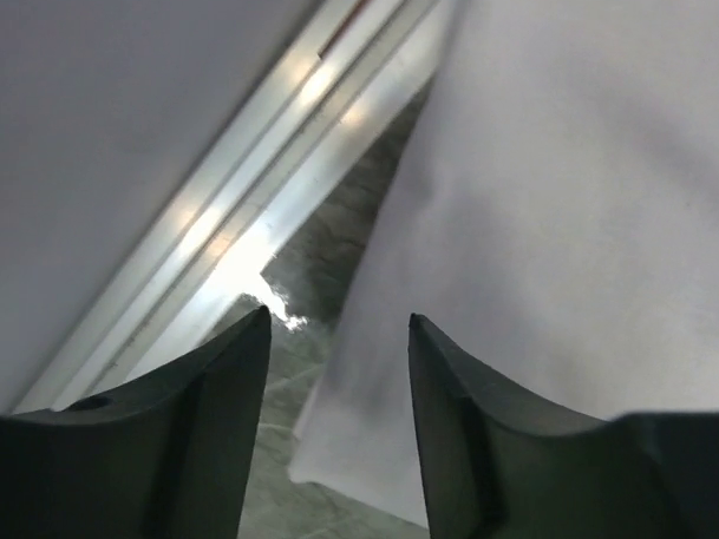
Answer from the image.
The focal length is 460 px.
### The spot at 527,270 is how far from the camera?
0.18 m

### Guess how far the spot at 167,196 is from the lens.
0.18 m

### The spot at 613,114 — depth?
0.16 m

### For this image, is the camera closer to the spot at 163,434 or not, when compared with the spot at 664,34? Yes or no?
yes

### What's the camera's distance to the spot at 442,225?
0.18 m

